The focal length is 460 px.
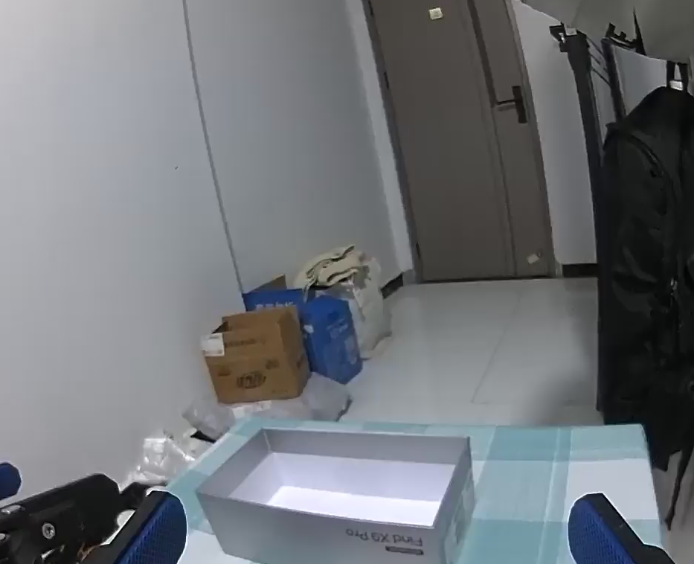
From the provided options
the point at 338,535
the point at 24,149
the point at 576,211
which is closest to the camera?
the point at 338,535

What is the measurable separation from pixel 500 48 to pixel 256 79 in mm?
1344

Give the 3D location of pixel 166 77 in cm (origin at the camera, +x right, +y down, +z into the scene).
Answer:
(-57.1, -66.9, 127.8)

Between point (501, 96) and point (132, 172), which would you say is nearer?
point (132, 172)

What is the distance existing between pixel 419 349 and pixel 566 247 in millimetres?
1168

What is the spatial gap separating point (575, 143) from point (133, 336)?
2206 mm

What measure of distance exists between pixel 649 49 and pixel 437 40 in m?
2.246

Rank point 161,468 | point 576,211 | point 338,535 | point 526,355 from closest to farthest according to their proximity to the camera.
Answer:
point 338,535, point 161,468, point 526,355, point 576,211

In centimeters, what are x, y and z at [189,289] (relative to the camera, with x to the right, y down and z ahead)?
(-47.7, 1.0, 133.7)

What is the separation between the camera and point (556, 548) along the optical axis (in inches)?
9.35

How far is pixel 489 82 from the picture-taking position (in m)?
2.265

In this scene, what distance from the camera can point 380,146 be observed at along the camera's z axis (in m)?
2.616

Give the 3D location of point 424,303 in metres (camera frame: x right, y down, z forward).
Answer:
(0.398, 0.110, 2.345)

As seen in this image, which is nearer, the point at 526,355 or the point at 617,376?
the point at 617,376

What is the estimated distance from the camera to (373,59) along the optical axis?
2490 mm

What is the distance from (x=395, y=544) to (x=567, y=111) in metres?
2.437

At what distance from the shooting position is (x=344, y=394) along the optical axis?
136.7cm

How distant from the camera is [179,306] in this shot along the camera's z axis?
1300 millimetres

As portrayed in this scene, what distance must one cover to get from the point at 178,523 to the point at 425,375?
148.5 centimetres

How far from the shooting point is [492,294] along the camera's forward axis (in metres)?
2.270

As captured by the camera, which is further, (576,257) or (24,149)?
(576,257)

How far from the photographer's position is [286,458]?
37.0 cm

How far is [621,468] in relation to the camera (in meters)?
0.292
